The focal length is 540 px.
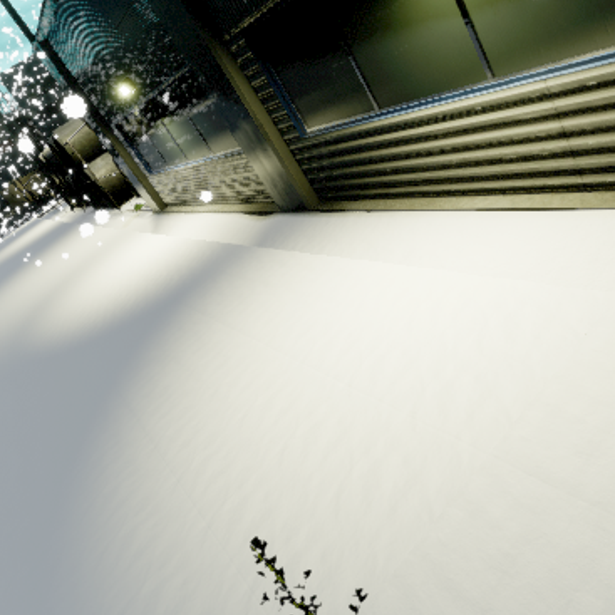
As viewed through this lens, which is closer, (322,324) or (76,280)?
(322,324)

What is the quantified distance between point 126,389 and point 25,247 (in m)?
25.7

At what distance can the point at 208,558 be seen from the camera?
3165 mm

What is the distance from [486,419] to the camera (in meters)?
2.90

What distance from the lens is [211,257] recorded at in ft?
26.2

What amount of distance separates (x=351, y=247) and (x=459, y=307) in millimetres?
2337

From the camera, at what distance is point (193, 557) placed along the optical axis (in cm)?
325

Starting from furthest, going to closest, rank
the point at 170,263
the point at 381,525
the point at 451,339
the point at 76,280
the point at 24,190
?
the point at 24,190
the point at 76,280
the point at 170,263
the point at 451,339
the point at 381,525

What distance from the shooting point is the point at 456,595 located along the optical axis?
7.51 ft

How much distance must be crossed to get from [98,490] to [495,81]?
462cm

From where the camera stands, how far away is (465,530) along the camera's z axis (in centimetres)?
248

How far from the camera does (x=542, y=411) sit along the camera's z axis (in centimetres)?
275

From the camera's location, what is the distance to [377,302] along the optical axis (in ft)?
14.4

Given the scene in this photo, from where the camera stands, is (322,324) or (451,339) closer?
(451,339)

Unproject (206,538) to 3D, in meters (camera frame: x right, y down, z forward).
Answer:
(-0.61, 1.37, 3.30)

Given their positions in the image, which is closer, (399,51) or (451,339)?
(451,339)

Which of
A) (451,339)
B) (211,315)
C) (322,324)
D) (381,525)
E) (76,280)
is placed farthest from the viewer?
(76,280)

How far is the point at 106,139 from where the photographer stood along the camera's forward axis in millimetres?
13648

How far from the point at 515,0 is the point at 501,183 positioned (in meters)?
1.59

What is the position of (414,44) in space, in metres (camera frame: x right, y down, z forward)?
(0.95, -2.36, 4.65)

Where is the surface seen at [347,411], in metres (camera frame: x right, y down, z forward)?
(0.25, 0.66, 3.54)

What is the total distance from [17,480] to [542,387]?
4.97 metres

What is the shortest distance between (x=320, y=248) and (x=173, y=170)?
685 cm
